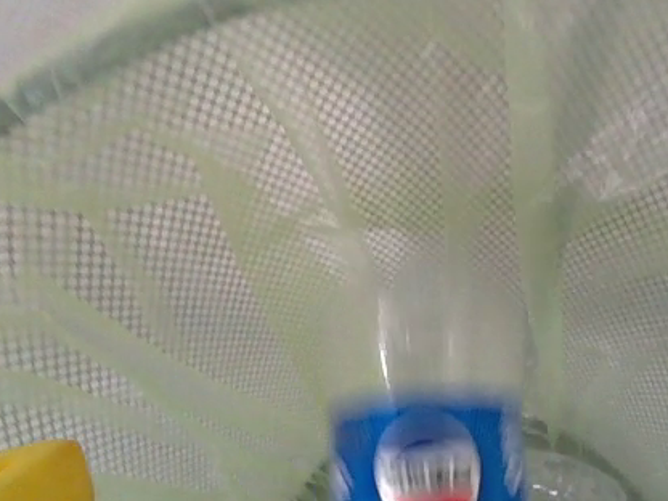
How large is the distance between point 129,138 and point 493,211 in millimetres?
112

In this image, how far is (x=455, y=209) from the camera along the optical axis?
20.5cm

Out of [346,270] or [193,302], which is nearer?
[193,302]

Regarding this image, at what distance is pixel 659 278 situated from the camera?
0.19 meters

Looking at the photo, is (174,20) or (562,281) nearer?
(174,20)

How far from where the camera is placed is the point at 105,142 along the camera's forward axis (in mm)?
155

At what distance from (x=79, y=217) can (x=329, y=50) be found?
75 millimetres

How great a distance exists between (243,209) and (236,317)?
1.40 inches

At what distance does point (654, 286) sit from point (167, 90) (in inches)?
6.05

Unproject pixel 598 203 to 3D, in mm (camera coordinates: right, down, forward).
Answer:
(80, -14, 185)

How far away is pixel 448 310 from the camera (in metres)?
0.22

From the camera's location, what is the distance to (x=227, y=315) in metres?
0.20

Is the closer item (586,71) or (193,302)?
(586,71)

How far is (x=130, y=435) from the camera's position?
19.0 centimetres

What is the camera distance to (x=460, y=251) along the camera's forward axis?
21.6 cm

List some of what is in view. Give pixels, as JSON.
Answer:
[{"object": "blurred bottle", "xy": [434, 476]}]

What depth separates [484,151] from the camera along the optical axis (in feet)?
0.61

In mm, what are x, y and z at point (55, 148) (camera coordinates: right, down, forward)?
(-63, -23, 149)
